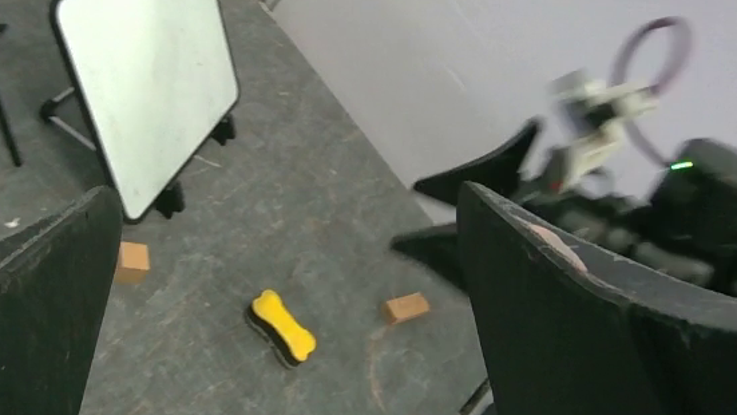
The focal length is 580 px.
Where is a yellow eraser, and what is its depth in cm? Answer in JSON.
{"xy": [270, 319], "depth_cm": 54.2}
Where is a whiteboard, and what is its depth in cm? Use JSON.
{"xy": [137, 23], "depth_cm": 53.5}
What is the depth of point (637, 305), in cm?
7.6
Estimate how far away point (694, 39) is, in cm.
70.2
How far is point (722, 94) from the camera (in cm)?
68.9
